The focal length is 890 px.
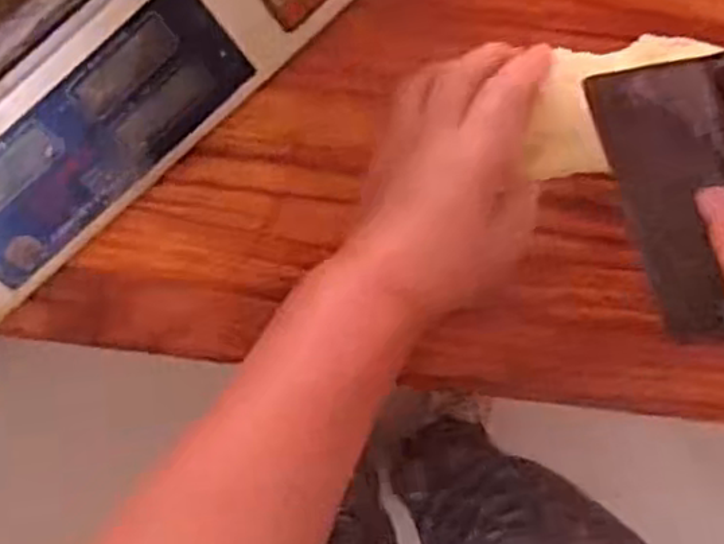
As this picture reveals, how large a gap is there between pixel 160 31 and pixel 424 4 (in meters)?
0.148

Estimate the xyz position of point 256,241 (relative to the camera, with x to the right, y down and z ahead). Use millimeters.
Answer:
(-62, -18, 515)

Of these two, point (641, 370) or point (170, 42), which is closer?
point (170, 42)

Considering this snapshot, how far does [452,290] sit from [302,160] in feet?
0.407

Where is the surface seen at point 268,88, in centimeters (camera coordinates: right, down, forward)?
(-5.3, -10.4, 49.7)

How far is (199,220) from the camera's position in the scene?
1.672 feet

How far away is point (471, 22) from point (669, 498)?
0.971 metres

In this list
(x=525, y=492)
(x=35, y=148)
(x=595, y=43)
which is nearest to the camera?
(x=35, y=148)

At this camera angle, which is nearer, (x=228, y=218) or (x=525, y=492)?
(x=228, y=218)

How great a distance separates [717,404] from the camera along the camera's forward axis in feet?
1.639

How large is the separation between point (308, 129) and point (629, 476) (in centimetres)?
94.1

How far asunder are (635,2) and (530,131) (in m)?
0.109

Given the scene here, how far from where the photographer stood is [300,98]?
50.0 centimetres

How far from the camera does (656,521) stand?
1289 mm

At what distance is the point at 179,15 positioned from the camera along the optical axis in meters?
0.443

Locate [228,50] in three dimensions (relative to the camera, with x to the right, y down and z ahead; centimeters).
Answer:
(-7.2, -11.8, 46.6)

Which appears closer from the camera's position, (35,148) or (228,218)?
(35,148)

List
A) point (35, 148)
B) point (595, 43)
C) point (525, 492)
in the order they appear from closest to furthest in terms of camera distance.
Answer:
point (35, 148), point (595, 43), point (525, 492)

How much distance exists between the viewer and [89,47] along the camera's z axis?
16.73 inches

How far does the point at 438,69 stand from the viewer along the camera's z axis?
46.6 centimetres

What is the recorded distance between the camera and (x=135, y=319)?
0.511 meters

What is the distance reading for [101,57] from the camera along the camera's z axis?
43.4cm

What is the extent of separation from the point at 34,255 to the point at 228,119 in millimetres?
132
